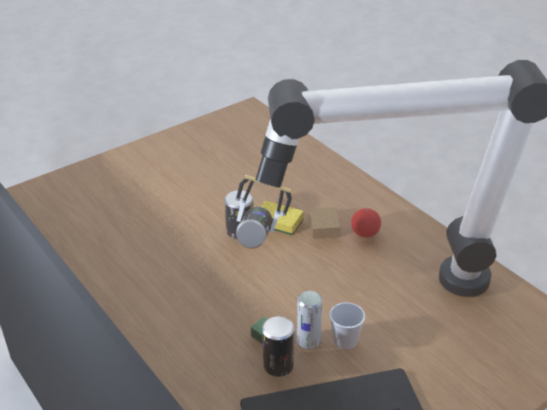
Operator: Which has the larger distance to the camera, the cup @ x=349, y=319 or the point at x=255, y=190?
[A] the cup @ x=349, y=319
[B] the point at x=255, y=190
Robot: B
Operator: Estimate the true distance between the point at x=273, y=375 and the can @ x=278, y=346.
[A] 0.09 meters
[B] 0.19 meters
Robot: A
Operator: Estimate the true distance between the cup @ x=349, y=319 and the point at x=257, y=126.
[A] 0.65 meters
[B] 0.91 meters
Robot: B
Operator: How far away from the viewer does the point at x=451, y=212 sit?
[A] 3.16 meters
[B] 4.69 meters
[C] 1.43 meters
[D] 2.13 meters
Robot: A
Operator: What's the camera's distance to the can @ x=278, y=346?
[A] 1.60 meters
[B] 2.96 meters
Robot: A
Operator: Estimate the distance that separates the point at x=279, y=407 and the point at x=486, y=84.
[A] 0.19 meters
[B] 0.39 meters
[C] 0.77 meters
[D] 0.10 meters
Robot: C
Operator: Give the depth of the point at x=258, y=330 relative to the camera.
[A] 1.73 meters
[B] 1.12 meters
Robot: A
